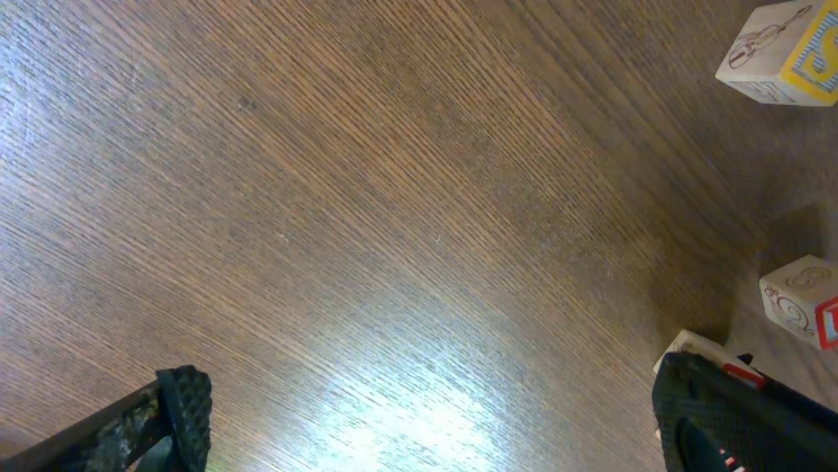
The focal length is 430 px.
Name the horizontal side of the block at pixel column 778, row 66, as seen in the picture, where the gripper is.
left
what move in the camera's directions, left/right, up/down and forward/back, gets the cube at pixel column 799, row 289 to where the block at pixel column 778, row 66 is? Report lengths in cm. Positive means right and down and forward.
-5.5, -9.0, -5.3
